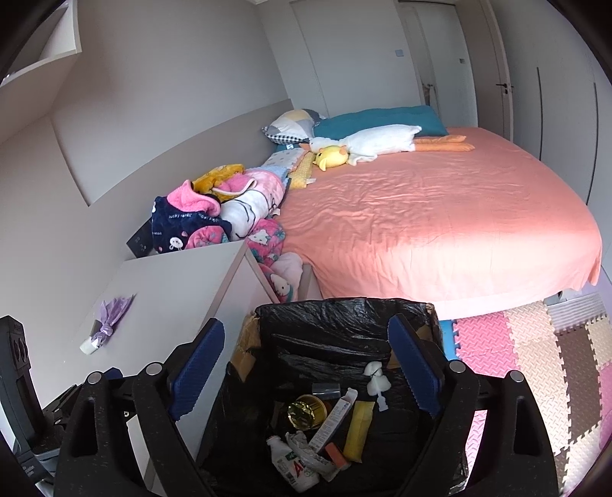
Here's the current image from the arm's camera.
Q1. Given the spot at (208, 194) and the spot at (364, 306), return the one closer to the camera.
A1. spot at (364, 306)

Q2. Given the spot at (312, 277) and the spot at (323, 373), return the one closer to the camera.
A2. spot at (323, 373)

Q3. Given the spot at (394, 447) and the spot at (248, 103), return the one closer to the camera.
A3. spot at (394, 447)

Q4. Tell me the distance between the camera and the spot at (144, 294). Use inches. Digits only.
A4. 16

